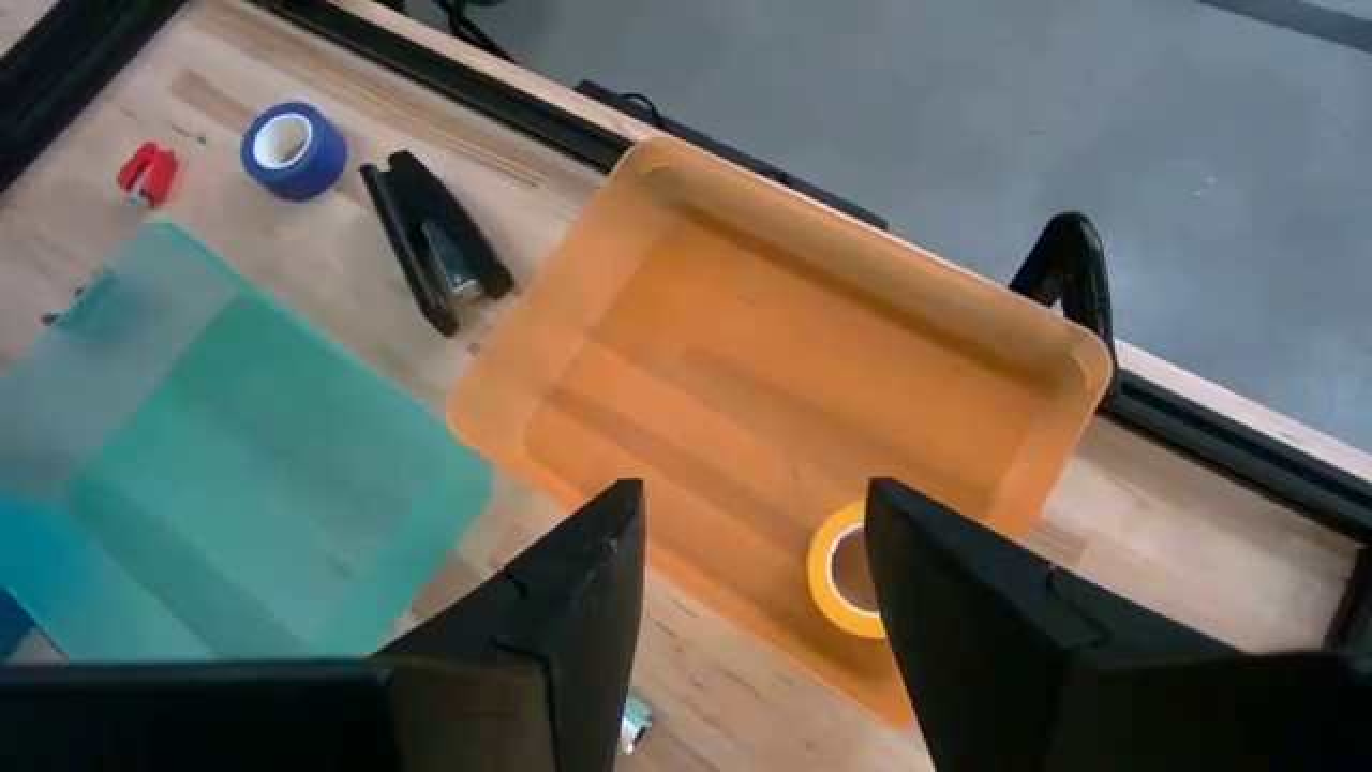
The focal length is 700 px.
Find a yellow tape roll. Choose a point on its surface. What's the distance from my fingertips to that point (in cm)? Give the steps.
Where the fingertips would meet: pixel (765, 505), depth ≈ 10.9 cm
Yellow tape roll: pixel (841, 580), depth ≈ 34.0 cm
Ahead = object depth - fingertip depth = 34.0 - 10.9 = 23.1 cm
Right of the fingertips ≈ 6.0 cm
Down from the fingertips ≈ 7.6 cm
Straight-line distance = √(ahead² + right² + down²) = √(23.1² + 6.0² + 7.6²) = 25.0 cm
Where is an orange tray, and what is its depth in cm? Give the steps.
Location: (740, 354)
Opposite edges: (560, 248), (975, 518)
Span in the image = √((975 - 560)² + (518 - 248)²) = 495 px
Actual span ≈ 24.9 cm
Depth = focal length × actual span / span in the image = 700 × 24.9 / 495 = 35.2 cm
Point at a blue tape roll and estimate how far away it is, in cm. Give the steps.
Location: (292, 151)
Opposite edges: (257, 117), (329, 188)
Span in the image = √((329 - 257)² + (188 - 117)²) = 101 px
Actual span ≈ 7.0 cm
Depth = focal length × actual span / span in the image = 700 × 7.0 / 101 = 48.5 cm
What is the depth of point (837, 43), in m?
1.516
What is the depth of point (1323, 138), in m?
1.278
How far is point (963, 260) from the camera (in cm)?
130.6
